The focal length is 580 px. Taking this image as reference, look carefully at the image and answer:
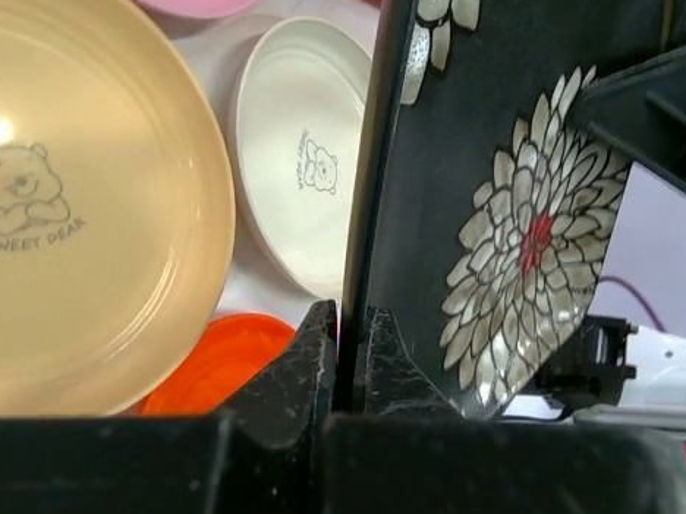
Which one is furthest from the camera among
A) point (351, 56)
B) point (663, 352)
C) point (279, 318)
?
point (663, 352)

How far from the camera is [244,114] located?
14.10 inches

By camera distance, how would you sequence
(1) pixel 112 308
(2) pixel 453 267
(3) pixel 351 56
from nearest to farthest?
(2) pixel 453 267 → (1) pixel 112 308 → (3) pixel 351 56

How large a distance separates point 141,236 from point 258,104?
4.92 inches

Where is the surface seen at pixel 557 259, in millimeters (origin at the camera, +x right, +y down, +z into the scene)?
(95, 1, 249)

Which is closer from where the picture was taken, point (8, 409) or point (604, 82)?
point (604, 82)

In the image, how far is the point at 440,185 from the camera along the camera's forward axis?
0.160 meters

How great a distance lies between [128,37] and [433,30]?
203 millimetres

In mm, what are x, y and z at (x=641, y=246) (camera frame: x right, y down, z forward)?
(417, -14, 778)

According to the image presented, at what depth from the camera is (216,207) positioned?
31.3cm

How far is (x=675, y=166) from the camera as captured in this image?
242mm

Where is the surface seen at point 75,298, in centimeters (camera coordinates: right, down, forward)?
(-12.0, 1.8, 26.4)

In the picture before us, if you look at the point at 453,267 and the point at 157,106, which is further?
the point at 157,106

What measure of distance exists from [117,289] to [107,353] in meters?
0.031

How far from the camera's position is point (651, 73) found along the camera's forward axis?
212 mm

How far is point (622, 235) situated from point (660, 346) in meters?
0.312

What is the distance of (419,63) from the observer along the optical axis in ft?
0.426

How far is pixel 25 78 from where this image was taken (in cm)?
25.4

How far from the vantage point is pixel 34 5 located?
0.253 meters

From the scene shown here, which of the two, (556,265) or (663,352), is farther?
(663,352)

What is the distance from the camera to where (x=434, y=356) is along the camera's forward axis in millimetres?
194

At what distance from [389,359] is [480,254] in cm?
10.0

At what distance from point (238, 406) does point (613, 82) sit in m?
0.193
